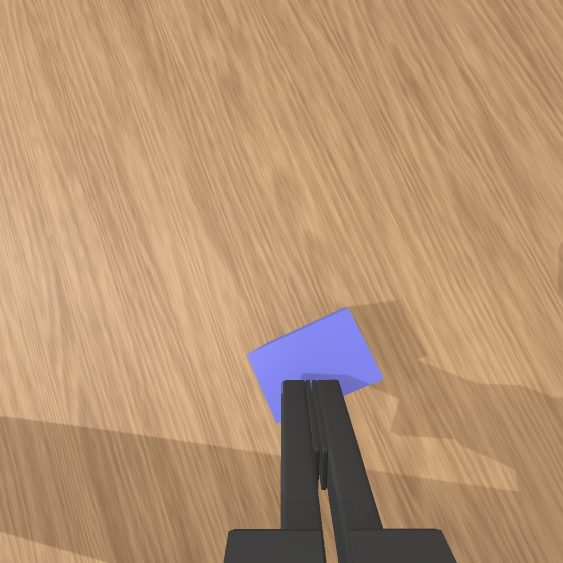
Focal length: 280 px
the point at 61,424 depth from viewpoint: 18.9 cm.
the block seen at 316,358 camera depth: 12.1 cm.
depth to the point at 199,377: 17.5 cm.
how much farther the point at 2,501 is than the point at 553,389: 5.0 cm.
